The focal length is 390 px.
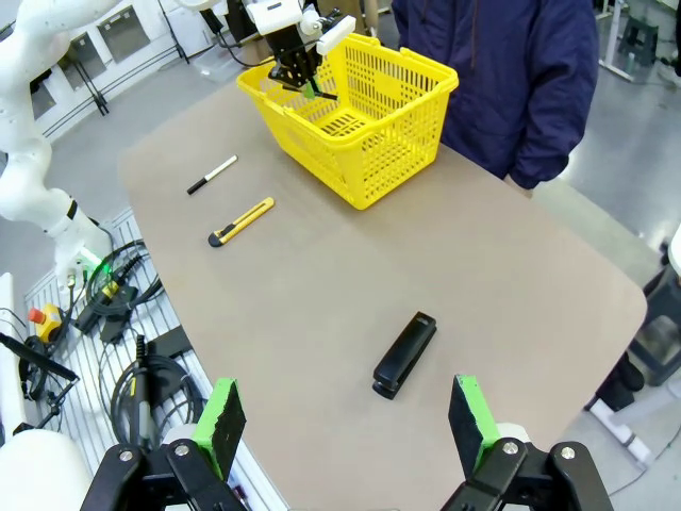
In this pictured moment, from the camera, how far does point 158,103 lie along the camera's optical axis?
3.058 metres

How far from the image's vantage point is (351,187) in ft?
1.979

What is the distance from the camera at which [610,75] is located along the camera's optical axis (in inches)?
89.93

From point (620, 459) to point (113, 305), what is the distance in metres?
1.746

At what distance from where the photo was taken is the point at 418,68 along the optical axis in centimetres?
59.7

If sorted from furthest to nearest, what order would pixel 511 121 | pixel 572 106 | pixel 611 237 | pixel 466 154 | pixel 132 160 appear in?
pixel 611 237, pixel 132 160, pixel 466 154, pixel 511 121, pixel 572 106

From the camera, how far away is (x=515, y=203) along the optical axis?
2.024 ft

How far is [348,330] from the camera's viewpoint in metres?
0.548

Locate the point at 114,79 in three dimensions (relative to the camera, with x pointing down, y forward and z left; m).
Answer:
(-2.018, 3.349, 2.461)

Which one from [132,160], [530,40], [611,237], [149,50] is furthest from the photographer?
[149,50]

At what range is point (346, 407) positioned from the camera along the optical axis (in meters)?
0.486

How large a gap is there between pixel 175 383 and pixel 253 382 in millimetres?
267

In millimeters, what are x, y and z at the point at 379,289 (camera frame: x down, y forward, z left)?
(36, 577, -58)

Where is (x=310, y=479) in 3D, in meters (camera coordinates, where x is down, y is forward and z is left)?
(0.273, 0.438, 0.039)

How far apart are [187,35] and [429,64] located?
377.5 cm

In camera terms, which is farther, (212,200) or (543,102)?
(212,200)

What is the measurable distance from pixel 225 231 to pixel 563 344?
1.947 ft

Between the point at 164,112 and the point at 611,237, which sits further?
the point at 164,112

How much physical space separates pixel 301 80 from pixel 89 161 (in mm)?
3166

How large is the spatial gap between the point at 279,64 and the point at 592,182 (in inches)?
74.56

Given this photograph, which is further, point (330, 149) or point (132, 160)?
point (132, 160)

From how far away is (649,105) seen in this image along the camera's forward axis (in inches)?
79.77

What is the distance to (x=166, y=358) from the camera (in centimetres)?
71.6
